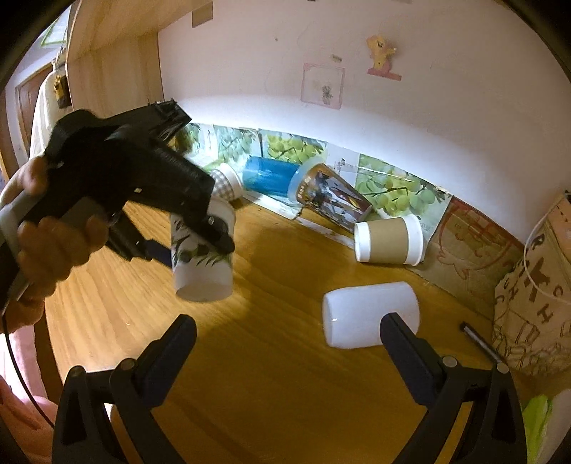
Is point (395,148) in excess of 200 mm from the lens? Format: JSON
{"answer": true}
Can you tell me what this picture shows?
It shows a brown tabletop with several cylindrical items and a white block on it, while a hand on the left holds a black gripping tool.
Find the distance between point (414,420) and the camera. Report lengths in millimeters. Format: JSON
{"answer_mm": 150}
Along the viewing direction, how far away is point (355,100) (millimeters)? Format: JSON
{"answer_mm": 256}
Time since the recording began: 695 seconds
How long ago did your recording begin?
The recording began 695 seconds ago.
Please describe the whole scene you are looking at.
I'm looking over a brown tabletop with a white rounded block, a beige cylinder and other cylindrical items lying towards the wall. On the left, a hand holds a black tool gripping a pale, rounded item, and my own two black fingers show at the bottom. Behind the table is a white wall with a strip of green leafy pictures along its base and a small bear-shaped decoration higher up.
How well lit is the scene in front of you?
Bright and clearly lit.
Looking at this photo, what's the depth of the point at (286,375) (millimeters)? Format: JSON
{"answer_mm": 195}
